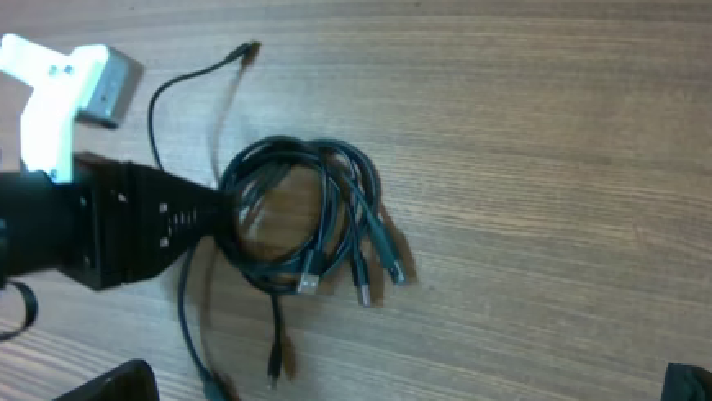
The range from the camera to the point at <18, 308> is 0.454 m.
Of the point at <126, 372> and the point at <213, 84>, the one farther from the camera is the point at <213, 84>.
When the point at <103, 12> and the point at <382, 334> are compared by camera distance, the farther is the point at <103, 12>.
